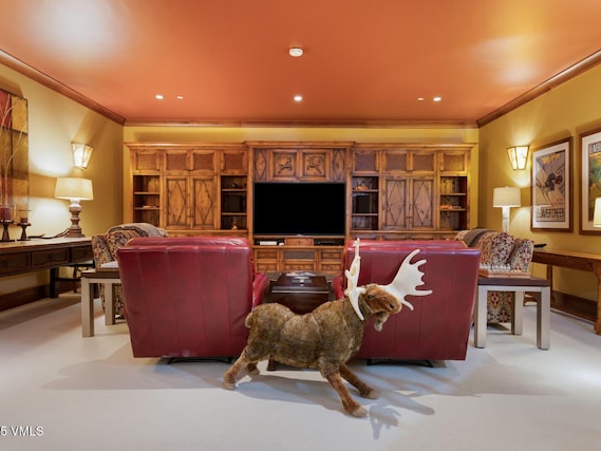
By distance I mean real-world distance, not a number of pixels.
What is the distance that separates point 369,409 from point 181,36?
11.4 ft

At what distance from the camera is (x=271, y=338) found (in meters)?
1.95

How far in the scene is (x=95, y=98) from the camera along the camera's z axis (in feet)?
17.3

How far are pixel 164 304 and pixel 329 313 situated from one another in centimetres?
101

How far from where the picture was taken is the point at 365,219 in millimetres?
6318

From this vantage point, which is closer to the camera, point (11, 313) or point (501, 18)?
point (501, 18)

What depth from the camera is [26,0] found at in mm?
2841

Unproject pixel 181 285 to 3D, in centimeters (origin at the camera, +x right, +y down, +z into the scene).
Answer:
(-71, 36, 214)

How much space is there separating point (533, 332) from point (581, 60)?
2.98m

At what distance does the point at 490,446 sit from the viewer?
1.52 meters

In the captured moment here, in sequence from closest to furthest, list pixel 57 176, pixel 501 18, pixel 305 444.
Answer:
1. pixel 305 444
2. pixel 501 18
3. pixel 57 176

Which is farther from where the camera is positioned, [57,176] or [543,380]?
[57,176]

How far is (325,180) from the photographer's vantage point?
594 cm

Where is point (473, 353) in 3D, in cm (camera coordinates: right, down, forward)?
(128, 95, 263)

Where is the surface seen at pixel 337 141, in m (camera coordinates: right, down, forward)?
(0.65, -1.47, 6.24)

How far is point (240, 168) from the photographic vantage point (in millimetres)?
6076

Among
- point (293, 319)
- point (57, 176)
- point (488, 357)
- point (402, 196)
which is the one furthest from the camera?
point (402, 196)

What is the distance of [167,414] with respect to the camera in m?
1.79

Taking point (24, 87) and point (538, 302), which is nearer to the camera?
point (538, 302)

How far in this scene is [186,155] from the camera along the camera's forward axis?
607 centimetres

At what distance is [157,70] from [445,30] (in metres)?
3.12

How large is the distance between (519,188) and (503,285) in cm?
304

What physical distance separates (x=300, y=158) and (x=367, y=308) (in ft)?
14.5
